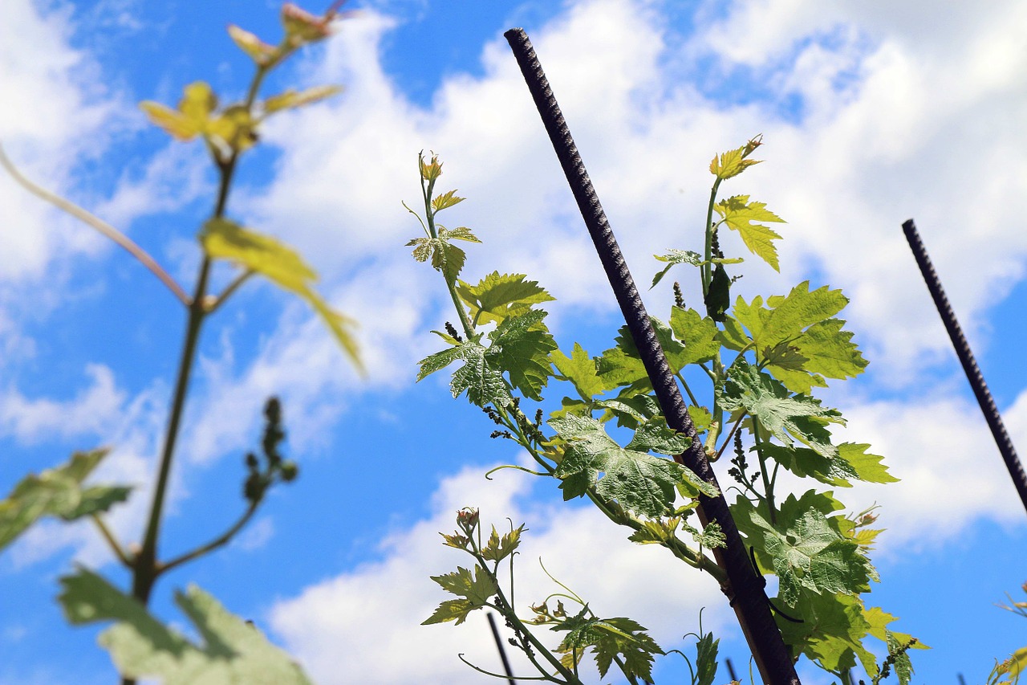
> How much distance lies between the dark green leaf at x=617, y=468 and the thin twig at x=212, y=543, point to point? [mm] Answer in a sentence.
Between the dark green leaf at x=617, y=468 and the thin twig at x=212, y=543, the distance is 426 mm.
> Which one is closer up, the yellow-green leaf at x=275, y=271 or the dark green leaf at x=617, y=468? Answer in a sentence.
Out of the yellow-green leaf at x=275, y=271 and the dark green leaf at x=617, y=468, closest to the camera is the yellow-green leaf.
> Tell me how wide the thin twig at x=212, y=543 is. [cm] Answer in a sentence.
To fit around the thin twig at x=212, y=543, the fingers should spread 0.3 cm.
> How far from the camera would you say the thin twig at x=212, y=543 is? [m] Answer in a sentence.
Seen from the camera, the thin twig at x=212, y=543 lies at a depth of 0.409 m.
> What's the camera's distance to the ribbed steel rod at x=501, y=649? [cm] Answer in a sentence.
Relative to the camera, the ribbed steel rod at x=501, y=649 sits at a depth of 219.4 cm.
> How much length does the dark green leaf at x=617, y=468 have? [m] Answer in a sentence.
The estimated length of the dark green leaf at x=617, y=468 is 0.114 m.
